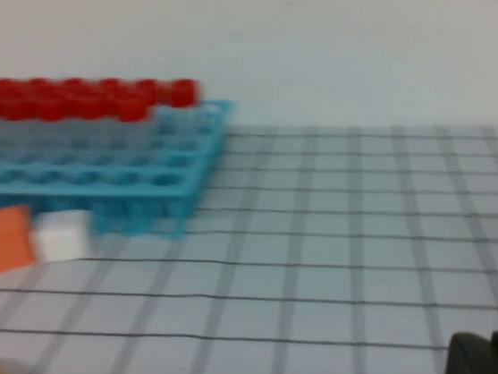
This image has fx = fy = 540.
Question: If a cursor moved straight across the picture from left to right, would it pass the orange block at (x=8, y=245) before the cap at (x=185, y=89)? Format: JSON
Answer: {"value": "yes"}

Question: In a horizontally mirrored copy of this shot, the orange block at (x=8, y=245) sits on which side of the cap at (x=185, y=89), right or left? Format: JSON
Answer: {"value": "right"}

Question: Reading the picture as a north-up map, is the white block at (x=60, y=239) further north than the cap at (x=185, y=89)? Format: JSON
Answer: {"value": "no"}

